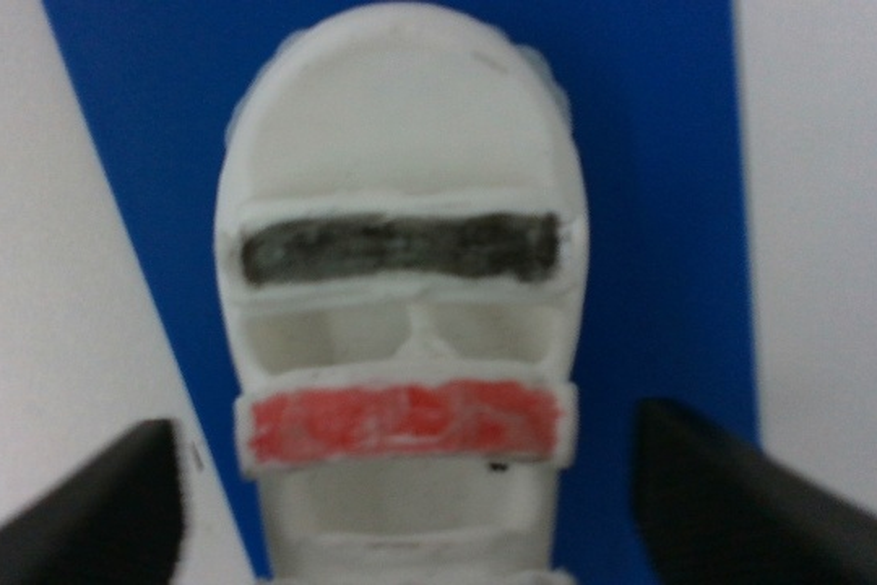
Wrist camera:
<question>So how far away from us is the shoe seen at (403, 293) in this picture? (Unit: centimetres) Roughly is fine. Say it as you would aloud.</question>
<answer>Ten centimetres.</answer>
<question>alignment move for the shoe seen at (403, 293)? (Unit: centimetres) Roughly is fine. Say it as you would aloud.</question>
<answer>Left zero centimetres, then up four centimetres.</answer>
